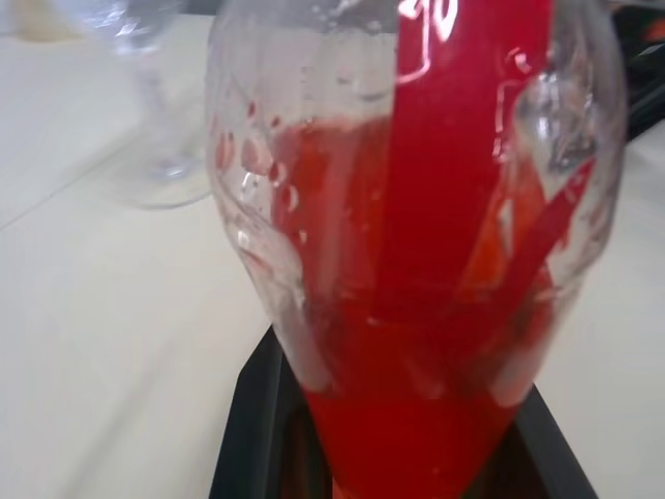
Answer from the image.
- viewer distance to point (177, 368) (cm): 17
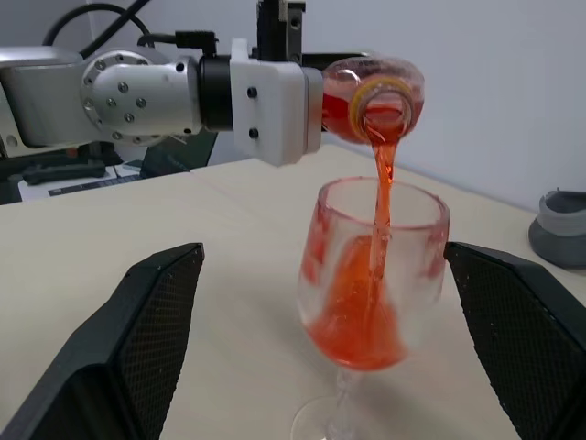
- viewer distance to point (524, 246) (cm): 48
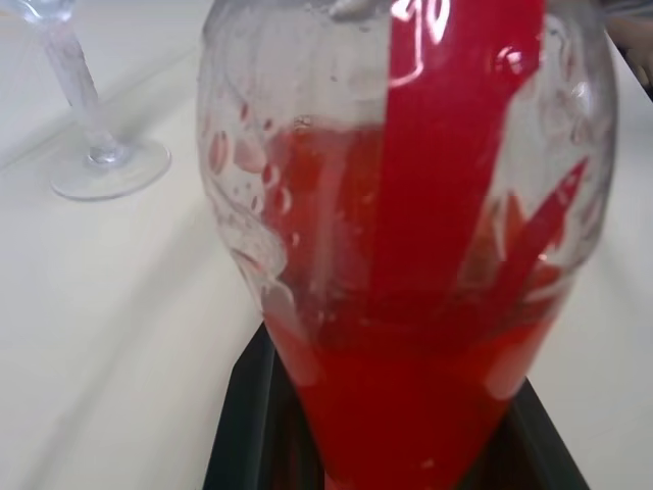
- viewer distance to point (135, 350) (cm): 16
